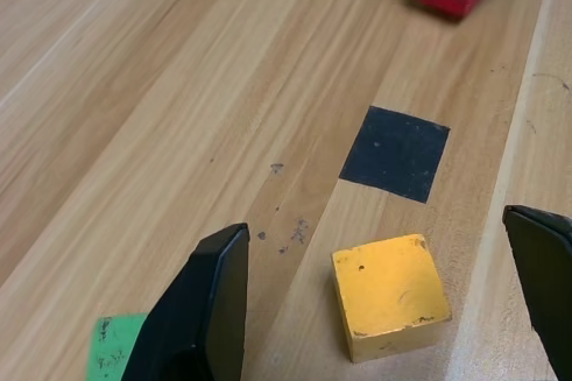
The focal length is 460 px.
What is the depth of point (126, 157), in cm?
26.4
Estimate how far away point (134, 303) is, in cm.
22.1
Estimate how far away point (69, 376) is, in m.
0.20
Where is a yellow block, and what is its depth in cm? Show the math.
Location: (395, 308)
Opposite edges: (380, 241), (404, 351)
Apparent size = √((404 − 380)² + (351 − 241)²) = 113 px
Actual size ≈ 4.9 cm
Depth = focal length × actual size / apparent size = 460 × 4.9 / 113 = 19.9 cm
